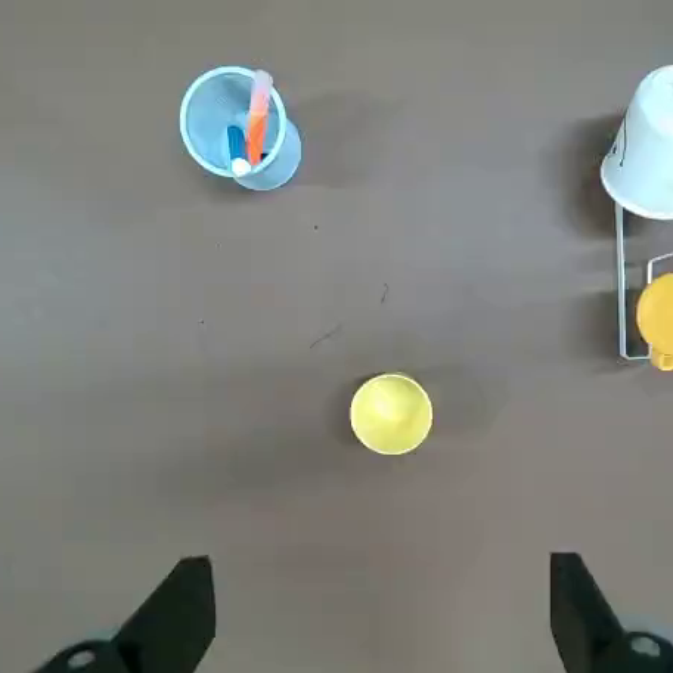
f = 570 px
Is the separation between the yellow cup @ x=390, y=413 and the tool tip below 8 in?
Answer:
no
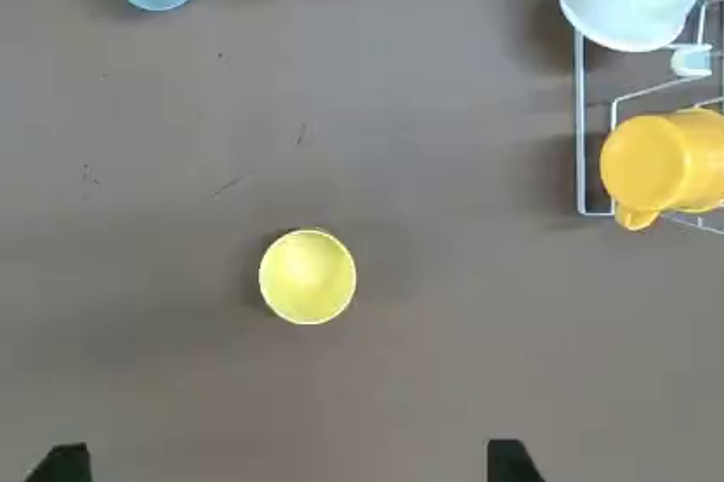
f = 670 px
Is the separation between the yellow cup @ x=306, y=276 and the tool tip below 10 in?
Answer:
no
